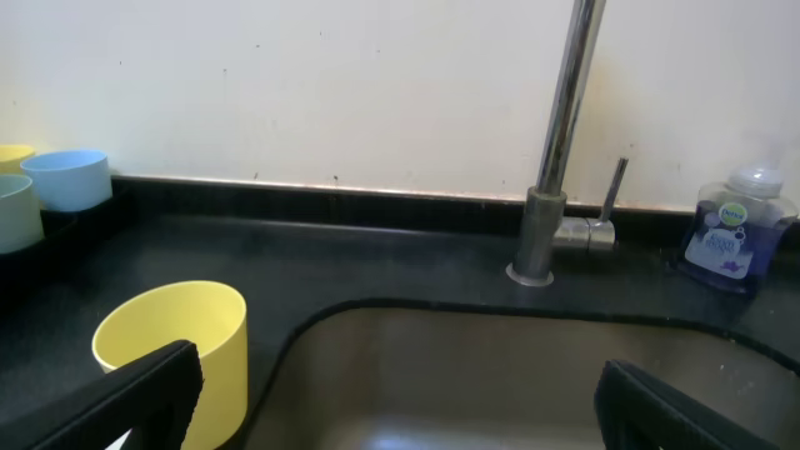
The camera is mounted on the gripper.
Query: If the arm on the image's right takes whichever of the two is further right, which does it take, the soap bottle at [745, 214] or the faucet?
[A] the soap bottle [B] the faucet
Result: [A] the soap bottle
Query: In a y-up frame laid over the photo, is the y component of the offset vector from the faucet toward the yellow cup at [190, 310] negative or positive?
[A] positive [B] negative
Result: [B] negative
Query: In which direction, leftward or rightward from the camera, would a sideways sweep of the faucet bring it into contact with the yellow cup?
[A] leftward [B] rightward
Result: [A] leftward
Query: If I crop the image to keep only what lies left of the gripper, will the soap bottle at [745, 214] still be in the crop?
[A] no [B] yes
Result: [A] no
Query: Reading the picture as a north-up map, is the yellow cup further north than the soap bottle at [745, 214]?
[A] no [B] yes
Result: [A] no
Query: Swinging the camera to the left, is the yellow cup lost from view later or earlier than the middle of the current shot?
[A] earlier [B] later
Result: [B] later
